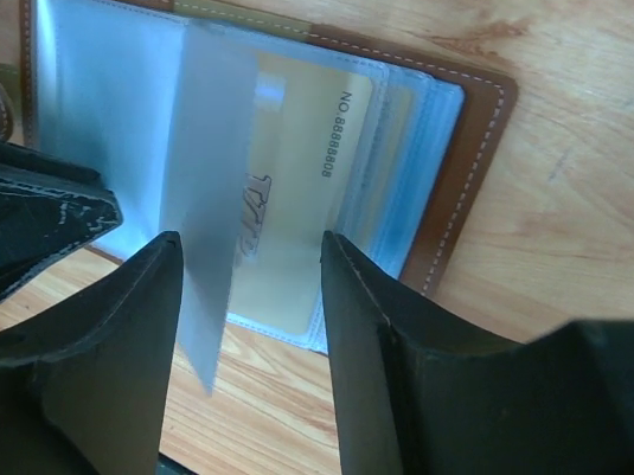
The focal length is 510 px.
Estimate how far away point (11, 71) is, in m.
0.190
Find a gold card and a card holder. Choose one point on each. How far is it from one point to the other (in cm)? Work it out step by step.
Gold card: at (312, 98), depth ≈ 14.2 cm
Card holder: at (410, 160), depth ≈ 13.9 cm
Difference across the image ≈ 3.2 cm
Depth difference = 14.2 − 13.9 = 0.3 cm
Total distance = √(difference across the image² + depth difference²) = √(3.2² + 0.3²) = 3.2 cm
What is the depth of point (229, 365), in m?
0.196
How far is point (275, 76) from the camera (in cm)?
14.4
